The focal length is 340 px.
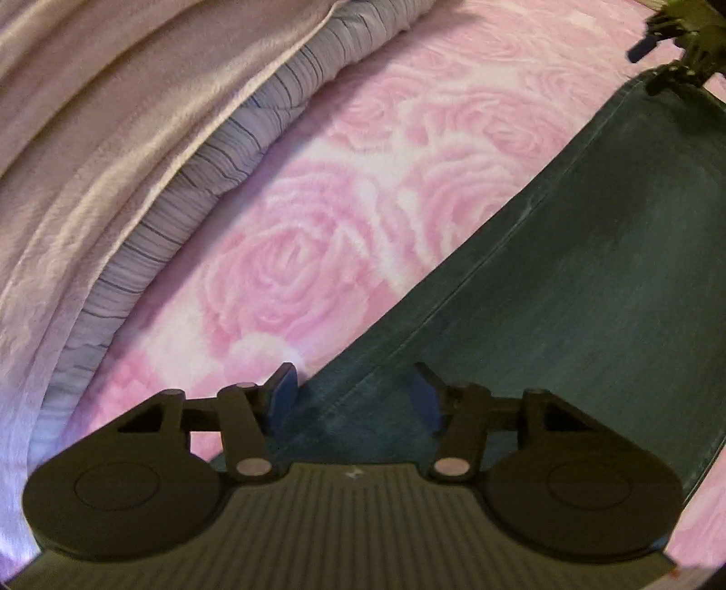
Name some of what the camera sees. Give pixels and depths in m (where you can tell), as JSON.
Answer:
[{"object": "pale pink cover", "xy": [68, 136]}, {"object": "pink rose-patterned blanket", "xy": [318, 227], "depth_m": 0.188}, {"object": "grey-striped quilt", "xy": [182, 182], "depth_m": 0.165}]

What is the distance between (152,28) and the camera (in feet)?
0.364

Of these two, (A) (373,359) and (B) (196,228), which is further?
(B) (196,228)

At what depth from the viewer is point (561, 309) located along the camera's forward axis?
0.140 metres

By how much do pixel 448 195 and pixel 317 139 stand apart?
0.100m

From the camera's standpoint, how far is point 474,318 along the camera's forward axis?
0.483 ft

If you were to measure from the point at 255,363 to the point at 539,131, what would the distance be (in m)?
0.240

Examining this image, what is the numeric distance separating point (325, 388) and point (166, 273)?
0.128 meters

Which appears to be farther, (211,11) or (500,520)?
(211,11)

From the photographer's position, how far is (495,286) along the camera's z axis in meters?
0.153

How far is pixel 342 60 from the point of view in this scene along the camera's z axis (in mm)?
222

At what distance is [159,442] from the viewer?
0.199 ft

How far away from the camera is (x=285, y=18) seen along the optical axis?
166 mm

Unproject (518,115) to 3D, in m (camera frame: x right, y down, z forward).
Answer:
(0.124, -0.125, 0.207)

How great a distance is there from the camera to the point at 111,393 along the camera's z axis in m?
0.165

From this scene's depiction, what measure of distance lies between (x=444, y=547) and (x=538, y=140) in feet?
0.788

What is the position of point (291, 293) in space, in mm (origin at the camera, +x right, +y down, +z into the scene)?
(-32, 5, 174)

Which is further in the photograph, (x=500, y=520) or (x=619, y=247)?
(x=619, y=247)
